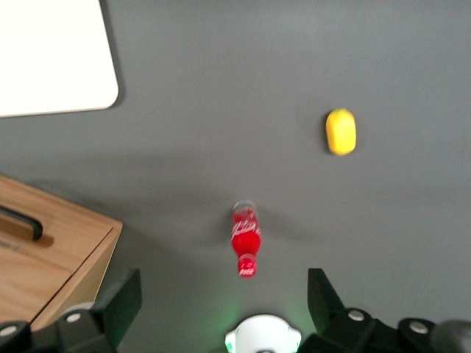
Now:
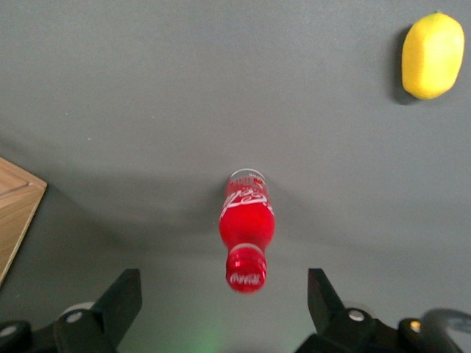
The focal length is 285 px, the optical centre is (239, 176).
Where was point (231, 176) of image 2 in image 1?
[234, 207]
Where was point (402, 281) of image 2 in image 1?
[349, 255]
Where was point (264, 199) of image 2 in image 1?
[254, 226]
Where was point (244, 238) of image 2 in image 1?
[245, 251]
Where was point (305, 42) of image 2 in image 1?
[269, 127]
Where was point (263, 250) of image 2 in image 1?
[254, 255]
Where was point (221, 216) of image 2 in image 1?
[232, 239]
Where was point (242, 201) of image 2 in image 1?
[242, 230]
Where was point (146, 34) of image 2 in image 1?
[174, 134]
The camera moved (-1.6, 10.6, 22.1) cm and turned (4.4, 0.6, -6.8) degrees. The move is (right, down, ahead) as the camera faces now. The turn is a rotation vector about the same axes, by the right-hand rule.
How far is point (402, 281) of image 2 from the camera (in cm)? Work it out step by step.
In image 1: (349, 255)
Lens distortion: small
Without the rotation = (349, 255) rotated by (-4.4, -0.6, 6.8) degrees = (337, 291)
Parallax in x = 337 − 402 = -65 px
Pixels from centre = 337 − 239 = 98 px
Depth = (focal length × move right − pixels from centre × move ahead) ÷ parallax = (285 × (-1.6) − 98 × 22.1) ÷ (-65) = (-456 − 2165.8) ÷ (-65) = -2621.8 ÷ (-65) = 40.3 cm
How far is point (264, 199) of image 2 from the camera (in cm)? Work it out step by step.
In image 1: (254, 226)
Lens distortion: small
Without the rotation = (254, 226) rotated by (-4.4, -0.6, 6.8) degrees = (244, 250)
Parallax in y = 250 − 199 = 51 px
Pixels from centre = 250 − 176 = 74 px
Depth = (focal length × move down − pixels from centre × move ahead) ÷ parallax = (285 × 10.6 − 74 × 22.1) ÷ 51 = (3021 − 1635.4) ÷ 51 = 1385.6 ÷ 51 = 27.2 cm
